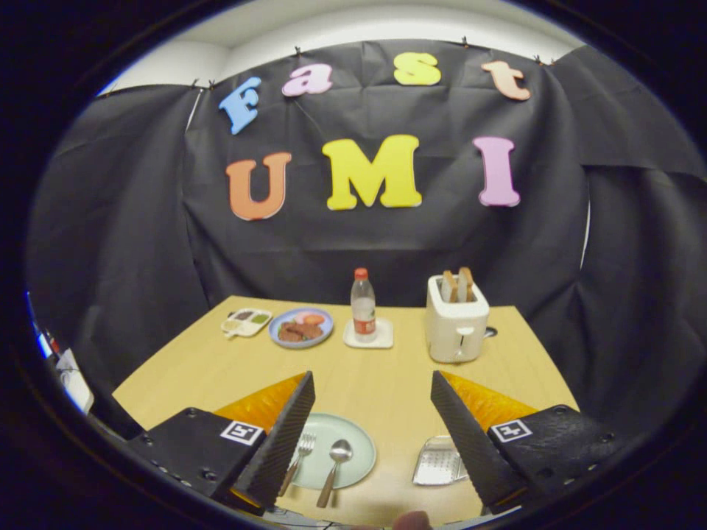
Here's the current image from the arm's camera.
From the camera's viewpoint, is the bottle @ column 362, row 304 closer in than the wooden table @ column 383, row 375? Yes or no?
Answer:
No
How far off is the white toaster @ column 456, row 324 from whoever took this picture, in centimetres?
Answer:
42.9 centimetres
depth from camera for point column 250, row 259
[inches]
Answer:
38.6 inches
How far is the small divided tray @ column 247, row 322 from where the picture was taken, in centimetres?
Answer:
70.2 centimetres
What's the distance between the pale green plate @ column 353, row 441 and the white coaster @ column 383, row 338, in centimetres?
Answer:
33.6 centimetres
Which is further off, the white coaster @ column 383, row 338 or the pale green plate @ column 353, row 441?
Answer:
The white coaster
